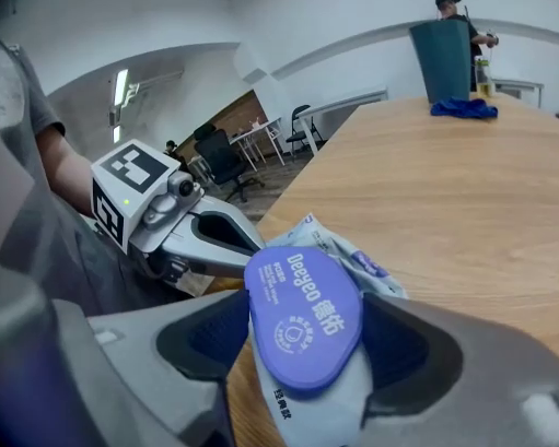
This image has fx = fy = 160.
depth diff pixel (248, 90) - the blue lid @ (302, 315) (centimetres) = 235.7
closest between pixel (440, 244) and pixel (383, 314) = pixel (383, 314)
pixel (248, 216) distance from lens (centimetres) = 196.6
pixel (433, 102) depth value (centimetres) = 34.2
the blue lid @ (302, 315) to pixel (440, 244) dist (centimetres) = 13.5
